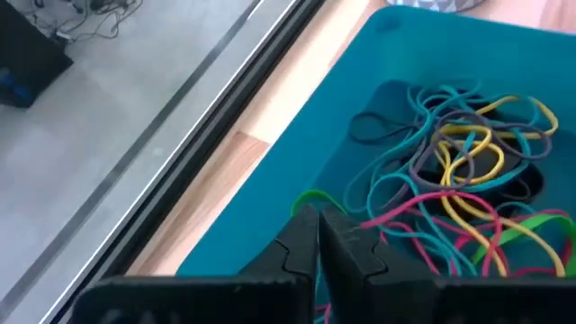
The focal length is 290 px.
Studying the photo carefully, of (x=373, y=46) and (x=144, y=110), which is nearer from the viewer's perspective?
(x=373, y=46)

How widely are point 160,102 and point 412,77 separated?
5.317ft

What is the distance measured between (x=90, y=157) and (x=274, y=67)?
63.56 inches

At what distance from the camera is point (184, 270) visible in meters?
0.16

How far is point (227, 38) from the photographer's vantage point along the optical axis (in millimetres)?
1754

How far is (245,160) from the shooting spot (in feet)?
0.87

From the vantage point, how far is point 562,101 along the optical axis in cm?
19.8

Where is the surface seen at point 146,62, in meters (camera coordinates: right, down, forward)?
(-0.912, -0.647, 1.829)

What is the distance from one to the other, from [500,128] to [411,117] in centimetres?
6.5

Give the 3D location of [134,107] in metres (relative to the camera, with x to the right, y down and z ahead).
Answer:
(-0.890, -0.327, 1.653)

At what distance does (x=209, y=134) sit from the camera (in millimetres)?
271

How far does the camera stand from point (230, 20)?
1.84 m

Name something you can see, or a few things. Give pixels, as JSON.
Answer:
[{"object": "green band", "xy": [308, 196]}]

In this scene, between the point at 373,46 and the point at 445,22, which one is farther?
the point at 373,46

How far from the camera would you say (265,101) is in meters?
0.29

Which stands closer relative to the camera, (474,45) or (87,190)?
(474,45)

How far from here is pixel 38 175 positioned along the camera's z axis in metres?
1.57
